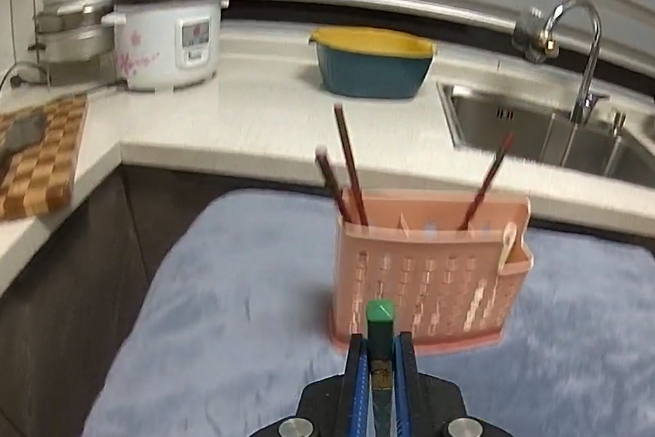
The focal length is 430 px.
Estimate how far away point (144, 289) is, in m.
0.793
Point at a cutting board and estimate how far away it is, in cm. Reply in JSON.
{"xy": [46, 187], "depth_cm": 43.0}
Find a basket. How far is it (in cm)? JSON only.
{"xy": [451, 282], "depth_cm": 37.7}
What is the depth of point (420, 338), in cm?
41.7
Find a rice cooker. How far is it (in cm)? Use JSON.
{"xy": [163, 19], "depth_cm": 69.2}
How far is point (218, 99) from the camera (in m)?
0.793
